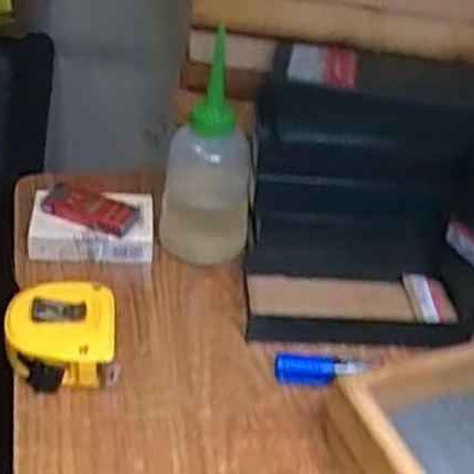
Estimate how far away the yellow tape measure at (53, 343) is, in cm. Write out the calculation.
Edges: (4, 336), (116, 336)
Real size ≈ 6.9 cm
Size in the image = 116 - 4 = 112 px
Focal length ≈ 780 px
Distance = focal length * real size / size in the image = 780 * 6.9 / 112 = 48.1 cm
